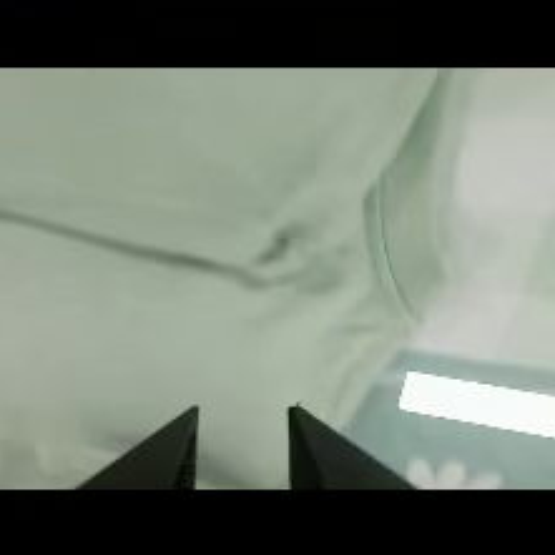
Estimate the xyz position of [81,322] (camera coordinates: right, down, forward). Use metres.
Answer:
(-0.108, 0.025, 0.312)

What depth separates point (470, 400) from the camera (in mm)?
304

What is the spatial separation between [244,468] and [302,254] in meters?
0.151

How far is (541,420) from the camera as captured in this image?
0.306 m

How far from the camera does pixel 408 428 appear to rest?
31.8 cm

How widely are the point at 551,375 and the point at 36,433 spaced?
30.3 centimetres

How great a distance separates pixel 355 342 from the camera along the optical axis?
0.294 m

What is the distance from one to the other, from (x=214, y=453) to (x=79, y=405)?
0.289 feet

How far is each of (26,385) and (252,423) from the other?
141mm

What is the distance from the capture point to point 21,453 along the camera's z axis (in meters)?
0.370

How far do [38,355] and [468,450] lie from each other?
251mm

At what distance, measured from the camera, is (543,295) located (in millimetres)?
269

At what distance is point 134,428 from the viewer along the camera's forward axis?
343mm

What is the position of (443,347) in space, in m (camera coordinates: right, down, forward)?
(0.082, 0.035, 0.289)

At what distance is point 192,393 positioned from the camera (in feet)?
1.061

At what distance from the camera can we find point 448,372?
11.67 inches

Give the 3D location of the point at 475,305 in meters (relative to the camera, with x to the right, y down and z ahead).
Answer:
(0.092, 0.013, 0.275)

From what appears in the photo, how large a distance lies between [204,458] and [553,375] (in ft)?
0.652
